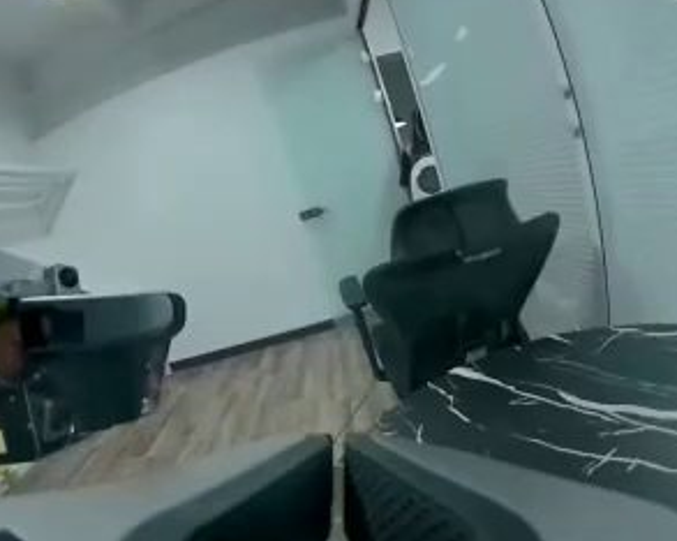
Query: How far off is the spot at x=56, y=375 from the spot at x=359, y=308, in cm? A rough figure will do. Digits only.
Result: 105
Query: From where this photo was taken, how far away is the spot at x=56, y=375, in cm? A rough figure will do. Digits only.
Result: 18
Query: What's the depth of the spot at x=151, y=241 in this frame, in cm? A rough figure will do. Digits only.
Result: 259
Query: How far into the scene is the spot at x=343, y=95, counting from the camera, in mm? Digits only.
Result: 2571
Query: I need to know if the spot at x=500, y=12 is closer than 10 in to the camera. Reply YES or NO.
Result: NO.
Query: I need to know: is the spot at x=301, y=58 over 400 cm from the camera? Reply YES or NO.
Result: NO.
